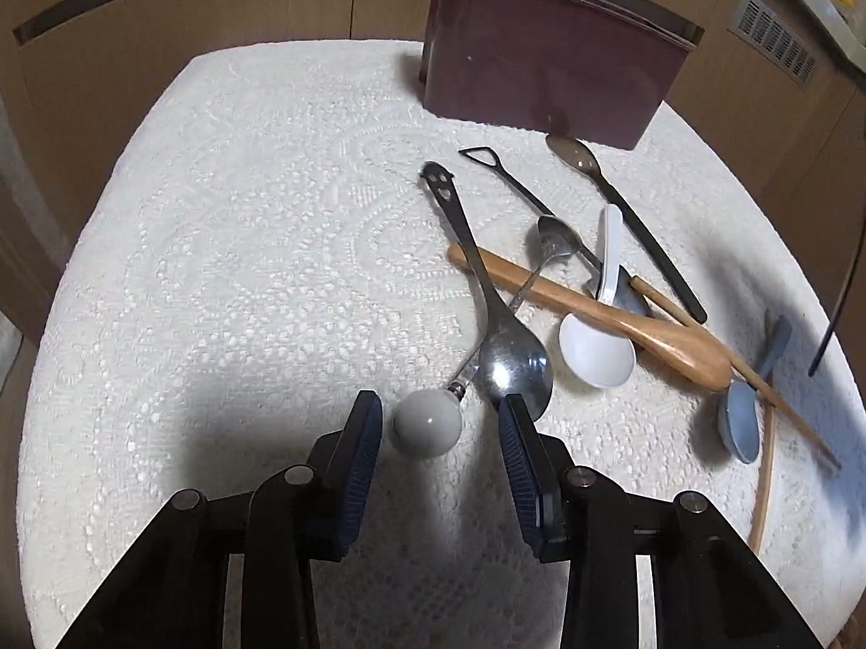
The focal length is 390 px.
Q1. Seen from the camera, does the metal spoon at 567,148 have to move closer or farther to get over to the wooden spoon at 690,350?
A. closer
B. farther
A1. A.

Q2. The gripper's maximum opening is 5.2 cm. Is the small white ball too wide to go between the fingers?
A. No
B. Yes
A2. A.

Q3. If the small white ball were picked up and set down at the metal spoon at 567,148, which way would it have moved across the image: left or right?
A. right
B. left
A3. A.

